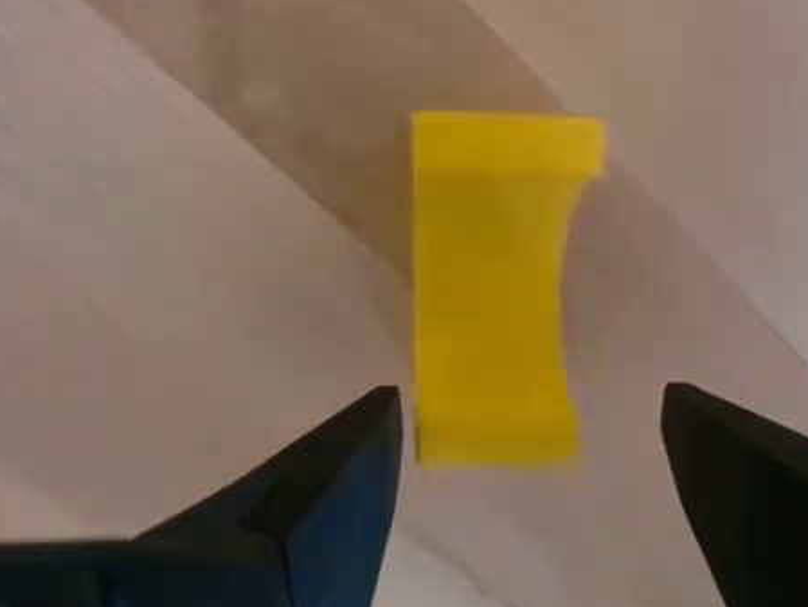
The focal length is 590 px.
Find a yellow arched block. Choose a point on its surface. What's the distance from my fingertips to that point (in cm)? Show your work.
Where the fingertips would meet: pixel (534, 415), depth: about 10.9 cm
Yellow arched block: pixel (490, 281), depth: about 10.4 cm
Forward = object depth - fingertip depth = 10.4 - 10.9 = -0.5 cm
Right of the fingertips: about -0.8 cm
Down from the fingertips: about -2.4 cm
Total distance = sqrt(forward^2 + right^2 + down^2) = sqrt((-0.5)^2 + (-0.8)^2 + (-2.4)^2) = 2.6 cm
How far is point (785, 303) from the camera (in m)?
0.124
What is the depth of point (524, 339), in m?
0.107
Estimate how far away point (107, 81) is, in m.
0.107
